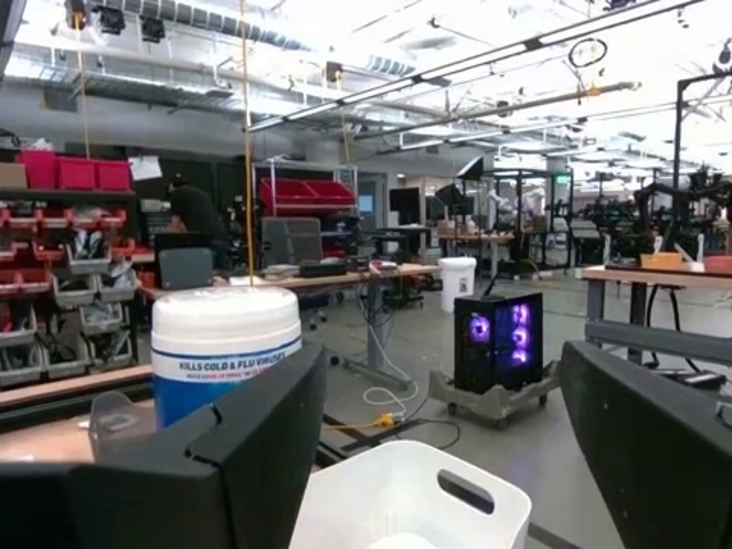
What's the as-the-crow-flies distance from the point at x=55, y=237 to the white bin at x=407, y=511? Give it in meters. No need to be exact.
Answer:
2.5
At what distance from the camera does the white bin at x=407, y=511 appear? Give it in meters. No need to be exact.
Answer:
0.4
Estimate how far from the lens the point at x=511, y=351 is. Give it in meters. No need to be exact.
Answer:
2.2
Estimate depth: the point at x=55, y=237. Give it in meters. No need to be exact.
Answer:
2.3
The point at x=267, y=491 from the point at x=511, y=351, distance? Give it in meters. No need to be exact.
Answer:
2.3
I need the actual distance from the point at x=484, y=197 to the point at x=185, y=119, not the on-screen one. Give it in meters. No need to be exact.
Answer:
3.1
